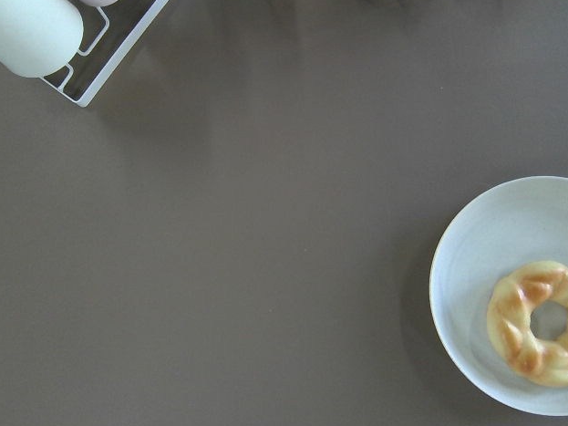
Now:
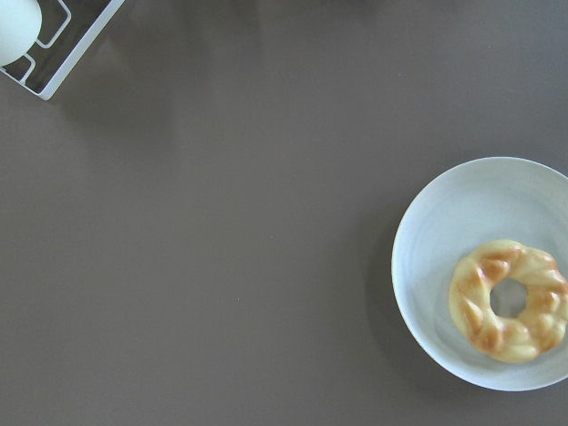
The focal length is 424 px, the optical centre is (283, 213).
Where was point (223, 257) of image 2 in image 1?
[258, 269]
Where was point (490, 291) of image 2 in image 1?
[531, 313]
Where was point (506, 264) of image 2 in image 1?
[549, 286]
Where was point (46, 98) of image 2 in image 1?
[84, 106]
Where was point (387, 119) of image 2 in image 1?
[426, 133]
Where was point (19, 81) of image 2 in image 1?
[57, 88]
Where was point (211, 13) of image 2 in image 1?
[249, 21]
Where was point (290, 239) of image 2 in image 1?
[325, 253]
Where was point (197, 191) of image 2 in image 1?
[232, 202]
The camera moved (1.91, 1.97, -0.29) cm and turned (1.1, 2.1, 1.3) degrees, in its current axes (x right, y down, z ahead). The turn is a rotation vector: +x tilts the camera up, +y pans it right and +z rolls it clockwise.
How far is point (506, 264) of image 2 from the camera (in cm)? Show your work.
Same point in image 1: (549, 286)
Lens distortion: small
Corrected for the turn = (549, 286) rotated by (-1.1, -2.1, -1.3) degrees = (530, 287)
Shift in x = 530 - 506 = 24 px
Pixels from centre = 530 - 283 = 247 px
Depth = (focal length * move right - pixels from centre * move ahead) / shift = (424 * 1.91 - 247 * (-0.29)) / 24 = (809.84 - (-71.63)) / 24 = 881.47 / 24 = 36.7 cm
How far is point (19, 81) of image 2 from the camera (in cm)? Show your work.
Same point in image 1: (57, 88)
Lens distortion: small
Corrected for the turn = (57, 88) rotated by (-1.1, -2.1, -1.3) degrees = (35, 100)
Shift in y = 100 - 81 = 19 px
Pixels from centre = 100 - 213 = -113 px
Depth = (focal length * move down - pixels from centre * move ahead) / shift = (424 * 1.97 - (-113) * (-0.29)) / 19 = (835.28 - 32.77) / 19 = 802.51 / 19 = 42.2 cm
